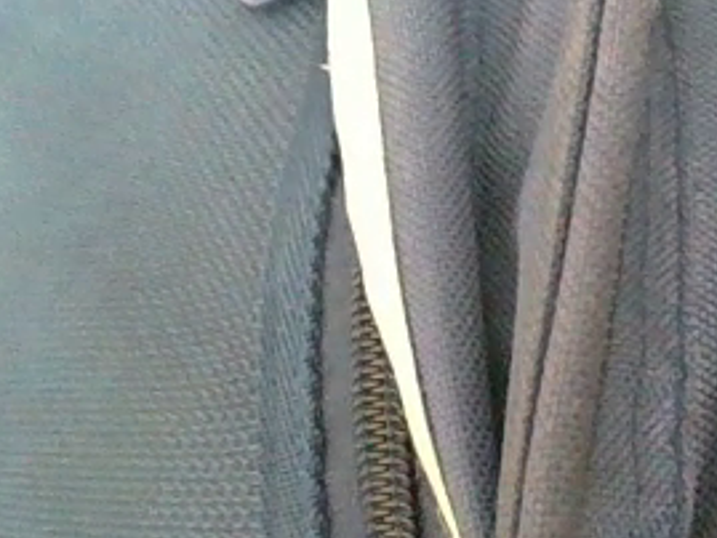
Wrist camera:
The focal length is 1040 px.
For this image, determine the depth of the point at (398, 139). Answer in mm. 110 mm
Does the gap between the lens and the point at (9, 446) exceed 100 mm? Yes
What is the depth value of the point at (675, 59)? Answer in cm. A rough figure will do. 12 cm
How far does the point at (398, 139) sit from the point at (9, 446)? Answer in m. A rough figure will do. 0.09 m
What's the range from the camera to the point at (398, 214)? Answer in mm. 106 mm
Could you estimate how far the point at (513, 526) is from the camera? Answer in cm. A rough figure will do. 8 cm
